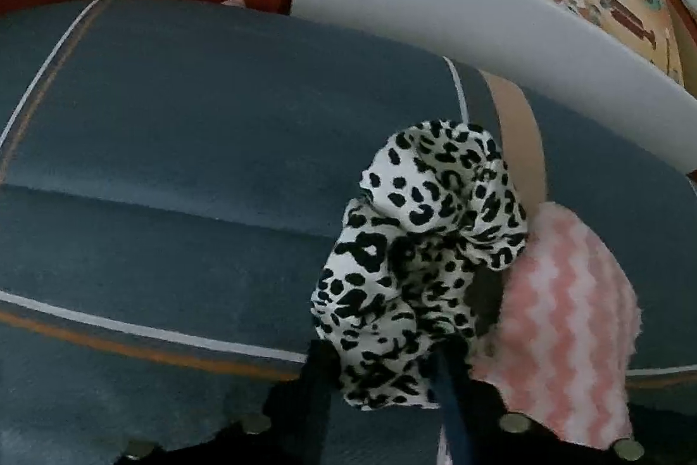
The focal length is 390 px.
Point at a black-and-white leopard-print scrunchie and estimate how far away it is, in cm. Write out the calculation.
Location: (420, 246)
Opposite edges: (341, 392), (487, 132)
Span in the image = √((487 − 341)² + (392 − 132)²) = 298 px
Physical span ≈ 9.2 cm
Depth = focal length × physical span ÷ span in the image = 390 × 9.2 ÷ 298 = 12.0 cm
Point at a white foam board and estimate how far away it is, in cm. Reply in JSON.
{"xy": [508, 50], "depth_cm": 20.5}
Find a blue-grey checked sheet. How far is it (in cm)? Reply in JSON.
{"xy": [160, 165], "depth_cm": 12.1}
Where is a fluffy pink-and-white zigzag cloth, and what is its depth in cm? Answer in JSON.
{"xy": [565, 323], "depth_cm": 12.9}
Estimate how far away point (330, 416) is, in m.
0.119
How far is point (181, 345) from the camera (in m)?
0.108
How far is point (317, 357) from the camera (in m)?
0.107
